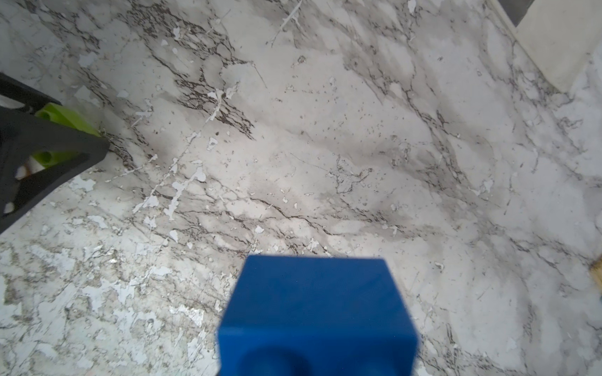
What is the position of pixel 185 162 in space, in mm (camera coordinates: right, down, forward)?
(-91, -19, 187)

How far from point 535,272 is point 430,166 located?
17.1cm

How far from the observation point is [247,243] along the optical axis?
0.199m

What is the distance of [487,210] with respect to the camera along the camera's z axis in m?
0.240

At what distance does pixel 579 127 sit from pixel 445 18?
0.196m

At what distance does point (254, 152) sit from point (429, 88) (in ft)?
0.567

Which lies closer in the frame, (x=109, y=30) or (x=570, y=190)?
(x=109, y=30)

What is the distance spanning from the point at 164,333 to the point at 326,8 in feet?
0.926

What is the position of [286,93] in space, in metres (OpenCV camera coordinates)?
(-0.012, -0.074, 0.198)

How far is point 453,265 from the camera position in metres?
0.236

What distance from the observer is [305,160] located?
0.669 ft

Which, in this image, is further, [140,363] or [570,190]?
[570,190]

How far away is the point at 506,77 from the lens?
237mm

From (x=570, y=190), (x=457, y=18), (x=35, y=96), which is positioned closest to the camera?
(x=35, y=96)

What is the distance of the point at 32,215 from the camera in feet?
0.563

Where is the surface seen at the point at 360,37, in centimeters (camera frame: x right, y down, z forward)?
(5.3, -12.4, 20.7)

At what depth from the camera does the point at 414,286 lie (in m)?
0.230

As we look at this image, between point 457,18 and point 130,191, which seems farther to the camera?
point 457,18

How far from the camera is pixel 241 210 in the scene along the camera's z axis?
197 millimetres

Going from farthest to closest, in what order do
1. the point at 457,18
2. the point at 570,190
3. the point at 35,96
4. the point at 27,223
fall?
the point at 570,190
the point at 457,18
the point at 27,223
the point at 35,96

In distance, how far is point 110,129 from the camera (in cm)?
17.7

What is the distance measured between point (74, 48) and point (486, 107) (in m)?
0.353

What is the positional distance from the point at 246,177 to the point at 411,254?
168 millimetres
